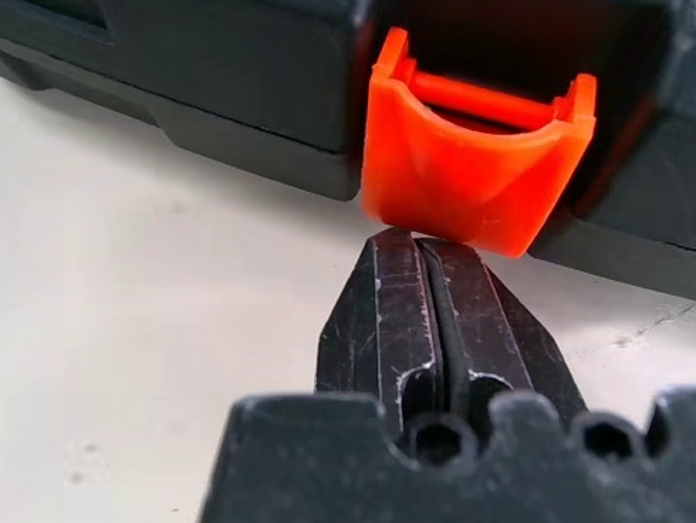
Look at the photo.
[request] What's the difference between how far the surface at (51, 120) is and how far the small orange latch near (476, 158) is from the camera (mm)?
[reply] 62 mm
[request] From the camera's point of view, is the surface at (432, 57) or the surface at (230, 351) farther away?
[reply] The surface at (230, 351)
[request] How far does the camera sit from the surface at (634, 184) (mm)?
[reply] 68 mm
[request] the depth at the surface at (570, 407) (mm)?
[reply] 60 mm
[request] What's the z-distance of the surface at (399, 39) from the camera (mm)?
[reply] 65 mm
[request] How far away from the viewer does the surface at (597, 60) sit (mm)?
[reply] 63 mm
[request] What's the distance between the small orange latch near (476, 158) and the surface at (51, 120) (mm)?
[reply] 104 mm
